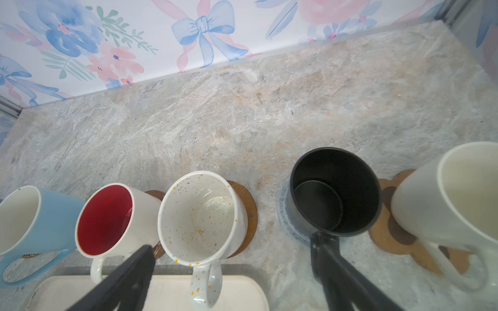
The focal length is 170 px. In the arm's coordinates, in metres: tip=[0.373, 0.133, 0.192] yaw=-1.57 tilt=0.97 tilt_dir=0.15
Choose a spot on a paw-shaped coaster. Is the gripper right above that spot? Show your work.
Paw-shaped coaster: at (395, 241)
Where the gripper would land: (261, 254)
Error right in the picture ~ 0.169 m
Error up in the picture ~ 0.012 m
Picture right, in the arm's axes = (cos(yaw), sin(yaw)) = (cos(-1.57), sin(-1.57)) = (0.001, -1.000)
Picture up, in the arm's axes = (-sin(yaw), cos(yaw)) = (1.000, 0.001)
Move = error right * picture right + error up * picture up = 0.169 * (0.001, -1.000) + 0.012 * (1.000, 0.001) = (0.012, -0.169) m
New position = tip + move = (0.373, 0.133) + (0.012, -0.169) = (0.385, -0.036) m
Length of the move = sqrt(0.012**2 + (-0.169)**2) = 0.169 m
Lined up (within 0.02 m)? 0.169 >= 0.02, so no
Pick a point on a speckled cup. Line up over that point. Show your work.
Speckled cup: at (203, 215)
Where the gripper would land: (261, 254)
Error right in the picture ~ -0.083 m
Error up in the picture ~ 0.050 m
Picture right, in the arm's axes = (cos(yaw), sin(yaw)) = (cos(-1.57), sin(-1.57)) = (0.001, -1.000)
Picture up, in the arm's axes = (-sin(yaw), cos(yaw)) = (1.000, 0.001)
Move = error right * picture right + error up * picture up = -0.083 * (0.001, -1.000) + 0.050 * (1.000, 0.001) = (0.050, 0.083) m
New position = tip + move = (0.373, 0.133) + (0.050, 0.083) = (0.423, 0.216) m
Length of the move = sqrt(0.050**2 + 0.083**2) = 0.097 m
Lined up to begin with (within 0.02 m)? 0.097 >= 0.02, so no
